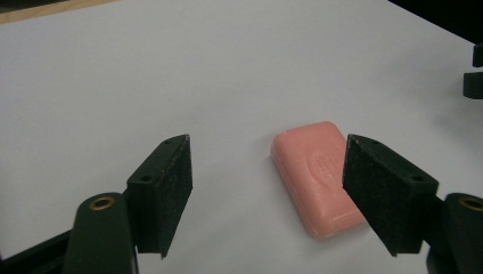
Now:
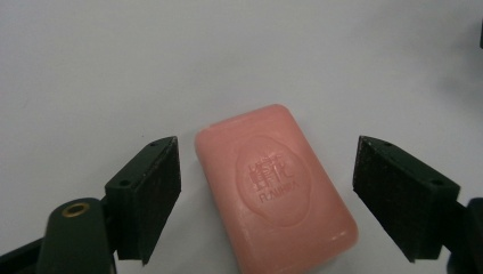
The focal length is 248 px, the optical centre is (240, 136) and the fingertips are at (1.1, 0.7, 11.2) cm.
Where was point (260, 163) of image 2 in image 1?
[322, 155]
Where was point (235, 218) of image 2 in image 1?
[309, 186]
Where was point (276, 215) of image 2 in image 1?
[335, 186]
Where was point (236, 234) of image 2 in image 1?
[310, 197]
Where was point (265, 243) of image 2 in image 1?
[330, 202]
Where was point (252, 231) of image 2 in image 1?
[321, 194]
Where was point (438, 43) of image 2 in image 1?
[432, 91]
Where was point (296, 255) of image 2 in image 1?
[350, 210]
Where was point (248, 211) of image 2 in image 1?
[317, 183]
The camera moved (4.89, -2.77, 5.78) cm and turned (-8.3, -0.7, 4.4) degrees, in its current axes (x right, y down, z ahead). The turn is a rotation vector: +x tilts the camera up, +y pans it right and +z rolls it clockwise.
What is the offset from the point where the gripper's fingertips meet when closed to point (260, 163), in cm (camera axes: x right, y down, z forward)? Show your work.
Same point in image 1: (322, 155)
Lens distortion: small
With the camera's turn undone = (322, 155) rotated by (8.3, 0.7, -4.4) degrees = (325, 113)
Parallax in x = 325 - 260 = 65 px
Pixels from centre = 325 - 240 = 85 px
Depth = (focal length · move right - pixels from centre · move ahead) / parallax = (248 · 4.89 - 85 · 5.78) / 65 = (1212.72 - 491.3) / 65 = 721.42 / 65 = 11.1 cm
Right of the camera = (x - centre x) · depth / focal length = (260 - 240) · 11.1 / 248 = 0.9 cm
Down from the camera = (y - centre y) · depth / focal length = (163 - 136) · 11.1 / 248 = 1.2 cm
From the fingertips = (right, down, depth) - fingertips = (0.9, 1.2, 11.1) - (1.1, 0.7, 11.2) = (-0.2, 0.5, -0.1) cm
Between the fingers? yes
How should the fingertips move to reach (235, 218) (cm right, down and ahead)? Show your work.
Same point in image 1: (309, 186)
Lens distortion: small
With the camera's turn undone = (309, 186) rotated by (8.3, 0.7, -4.4) degrees = (313, 144)
Parallax in x = 313 - 235 = 78 px
Pixels from centre = 313 - 240 = 73 px
Depth = (focal length · move right - pixels from centre · move ahead) / parallax = (248 · 4.89 - 73 · 5.78) / 78 = (1212.72 - 421.94) / 78 = 790.78 / 78 = 10.1 cm
Right of the camera = (x - centre x) · depth / focal length = (235 - 240) · 10.1 / 248 = -0.2 cm
Down from the camera = (y - centre y) · depth / focal length = (218 - 136) · 10.1 / 248 = 3.3 cm
From the fingertips = (right, down, depth) - fingertips = (-0.2, 3.3, 10.1) - (1.1, 0.7, 11.2) = (-1.3, 2.6, -1.1) cm
Between the fingers? no
